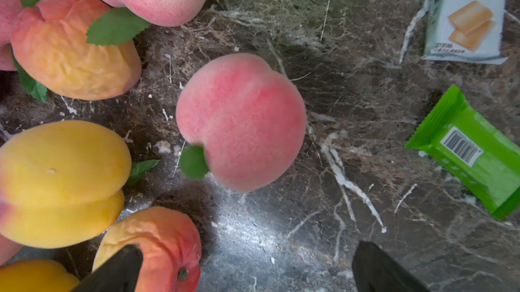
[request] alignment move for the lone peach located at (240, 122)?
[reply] The offset is 0.5cm to the left and 3.7cm up.
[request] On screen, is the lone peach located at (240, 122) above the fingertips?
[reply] Yes.
